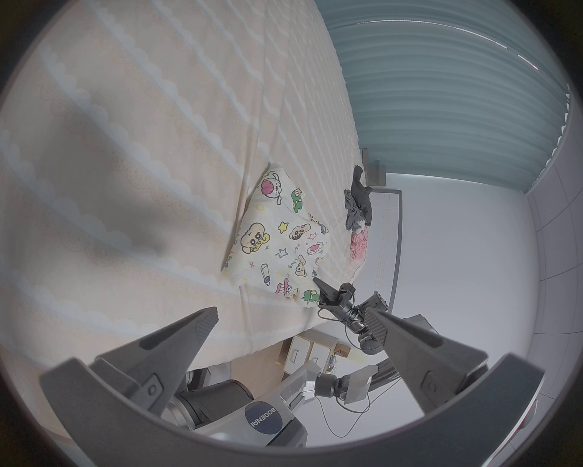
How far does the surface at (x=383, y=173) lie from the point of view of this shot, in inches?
68.8 in from the camera.
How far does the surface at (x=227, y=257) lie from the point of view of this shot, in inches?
8.4 in from the camera.
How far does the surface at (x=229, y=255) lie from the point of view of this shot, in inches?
8.2 in from the camera.
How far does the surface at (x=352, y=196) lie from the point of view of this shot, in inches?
38.2 in from the camera.
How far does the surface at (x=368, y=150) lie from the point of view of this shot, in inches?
64.1 in from the camera.
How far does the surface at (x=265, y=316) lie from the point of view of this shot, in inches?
12.0 in from the camera.
